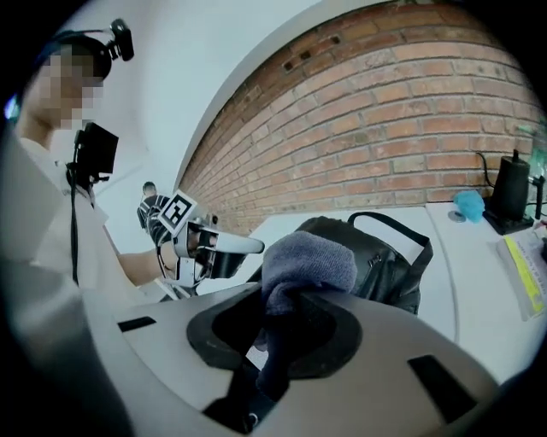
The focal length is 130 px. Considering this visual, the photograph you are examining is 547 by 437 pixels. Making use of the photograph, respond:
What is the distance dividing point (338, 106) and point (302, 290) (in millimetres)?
535

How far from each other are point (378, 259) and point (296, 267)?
22.6 centimetres

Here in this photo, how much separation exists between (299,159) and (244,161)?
368 mm

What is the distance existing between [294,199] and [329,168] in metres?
0.250

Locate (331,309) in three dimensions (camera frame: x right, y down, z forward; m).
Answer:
(0.032, 0.050, 0.061)

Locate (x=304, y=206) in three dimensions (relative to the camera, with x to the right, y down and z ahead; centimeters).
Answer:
(15.9, -7.4, 66.1)

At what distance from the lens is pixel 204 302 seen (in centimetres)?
6.4

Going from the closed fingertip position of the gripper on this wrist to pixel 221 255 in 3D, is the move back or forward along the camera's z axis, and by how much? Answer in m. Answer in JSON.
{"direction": "forward", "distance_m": 0.129}

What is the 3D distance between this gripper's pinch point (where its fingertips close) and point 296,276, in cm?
3.2

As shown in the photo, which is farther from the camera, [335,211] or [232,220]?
[232,220]

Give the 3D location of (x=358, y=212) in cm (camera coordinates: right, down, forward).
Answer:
(32.2, -2.8, 44.2)

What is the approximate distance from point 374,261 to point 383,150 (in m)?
0.375

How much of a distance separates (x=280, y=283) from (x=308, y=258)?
2.9cm

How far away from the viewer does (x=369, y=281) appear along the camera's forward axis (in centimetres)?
19.4

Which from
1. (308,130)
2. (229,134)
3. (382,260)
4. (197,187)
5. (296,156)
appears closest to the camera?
(382,260)

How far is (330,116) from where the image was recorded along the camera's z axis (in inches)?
14.17

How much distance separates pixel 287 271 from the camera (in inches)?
3.56

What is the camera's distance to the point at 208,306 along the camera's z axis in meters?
0.060

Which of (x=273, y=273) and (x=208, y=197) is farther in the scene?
(x=208, y=197)

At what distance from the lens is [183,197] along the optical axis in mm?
198

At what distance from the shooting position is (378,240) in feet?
0.770

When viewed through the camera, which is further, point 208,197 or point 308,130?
point 208,197

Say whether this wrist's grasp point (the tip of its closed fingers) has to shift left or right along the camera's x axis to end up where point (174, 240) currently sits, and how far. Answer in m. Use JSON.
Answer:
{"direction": "left", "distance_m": 0.152}

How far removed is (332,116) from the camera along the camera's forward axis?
35.6 centimetres

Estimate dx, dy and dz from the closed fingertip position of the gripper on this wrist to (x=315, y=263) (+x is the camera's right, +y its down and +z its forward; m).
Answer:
(0.036, -0.022, -0.020)

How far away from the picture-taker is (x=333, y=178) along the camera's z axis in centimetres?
49.0

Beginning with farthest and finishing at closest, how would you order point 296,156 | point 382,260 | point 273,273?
point 296,156 → point 382,260 → point 273,273
